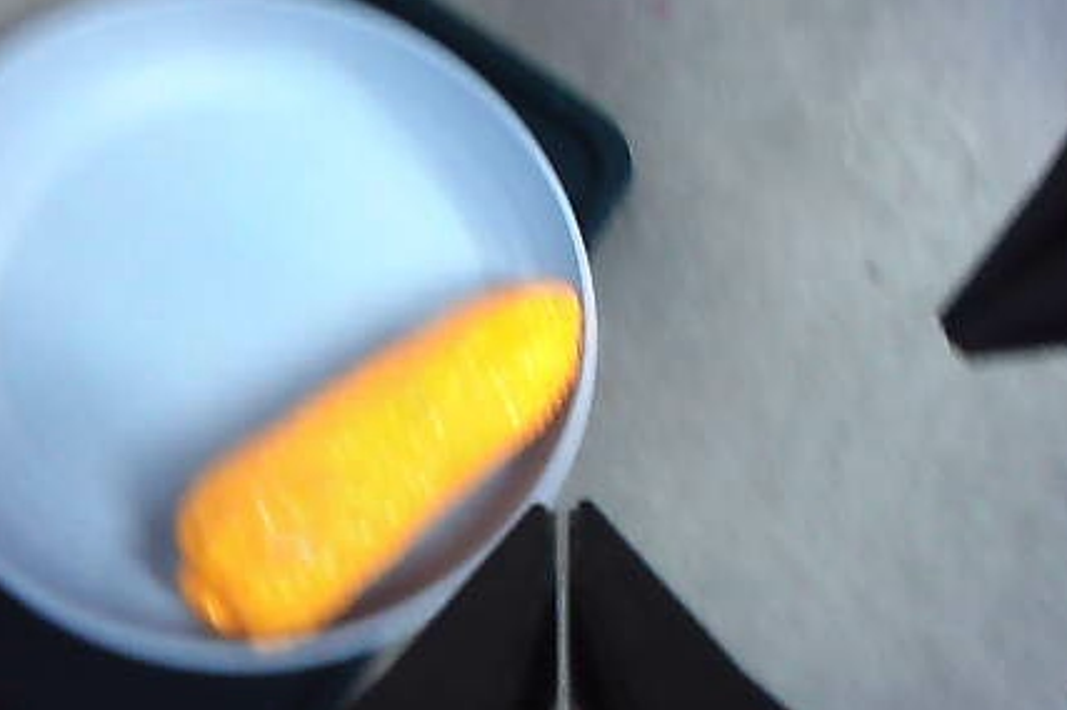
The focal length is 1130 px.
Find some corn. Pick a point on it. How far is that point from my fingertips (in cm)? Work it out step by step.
Where the fingertips would meet: pixel (572, 534), depth ≈ 12.3 cm
Corn: pixel (308, 511), depth ≈ 28.3 cm
Forward = object depth − fingertip depth = 28.3 − 12.3 = 16.0 cm
Right of the fingertips ≈ -6.5 cm
Down from the fingertips ≈ 3.3 cm
Straight-line distance = √(forward² + right² + down²) = √(16.0² + (-6.5)² + 3.3²) = 17.6 cm
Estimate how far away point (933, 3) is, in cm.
51.5
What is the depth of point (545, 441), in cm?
33.2
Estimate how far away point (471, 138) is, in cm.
37.4
